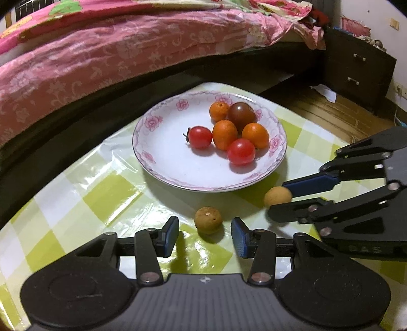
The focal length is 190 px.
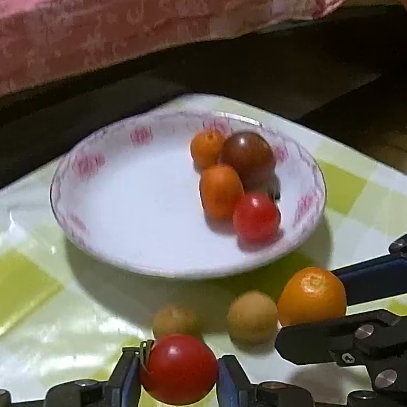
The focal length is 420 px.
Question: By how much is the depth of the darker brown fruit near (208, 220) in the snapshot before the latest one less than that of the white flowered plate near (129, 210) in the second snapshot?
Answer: 0.132 metres

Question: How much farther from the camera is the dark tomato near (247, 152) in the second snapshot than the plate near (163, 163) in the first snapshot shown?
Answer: 0.072 metres

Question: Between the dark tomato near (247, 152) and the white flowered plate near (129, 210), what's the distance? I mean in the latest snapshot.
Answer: 0.091 metres

